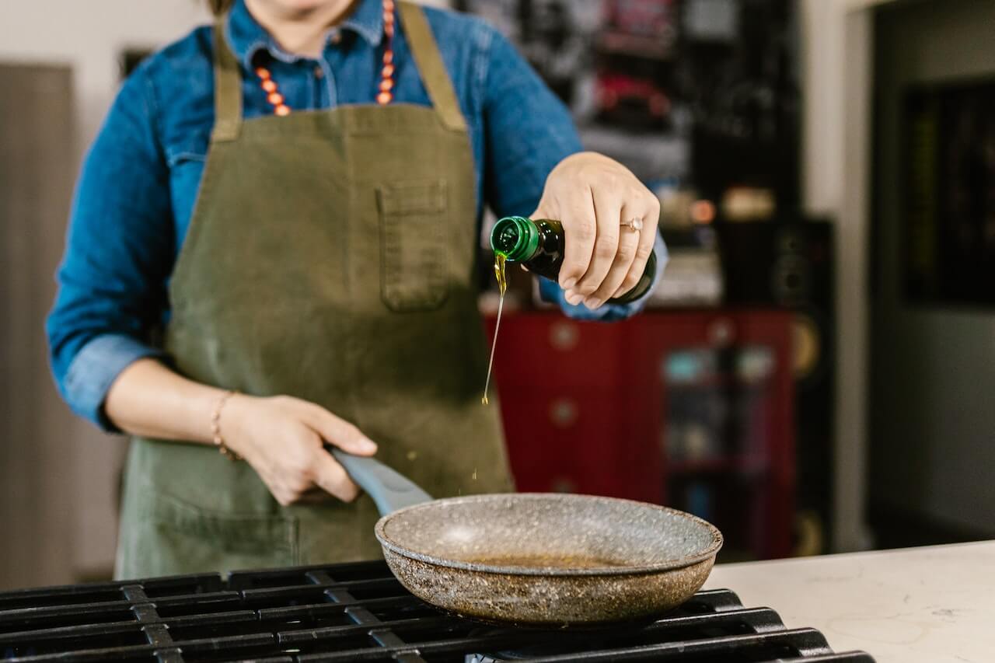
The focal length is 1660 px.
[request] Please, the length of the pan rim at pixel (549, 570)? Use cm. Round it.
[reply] 23 centimeters
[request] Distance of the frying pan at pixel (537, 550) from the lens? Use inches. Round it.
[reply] 50 inches
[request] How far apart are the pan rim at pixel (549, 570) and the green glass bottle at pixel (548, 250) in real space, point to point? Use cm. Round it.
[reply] 31 centimeters
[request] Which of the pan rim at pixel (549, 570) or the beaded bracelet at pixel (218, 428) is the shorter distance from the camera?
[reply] The pan rim
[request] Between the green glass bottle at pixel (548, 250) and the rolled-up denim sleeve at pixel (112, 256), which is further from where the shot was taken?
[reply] The rolled-up denim sleeve
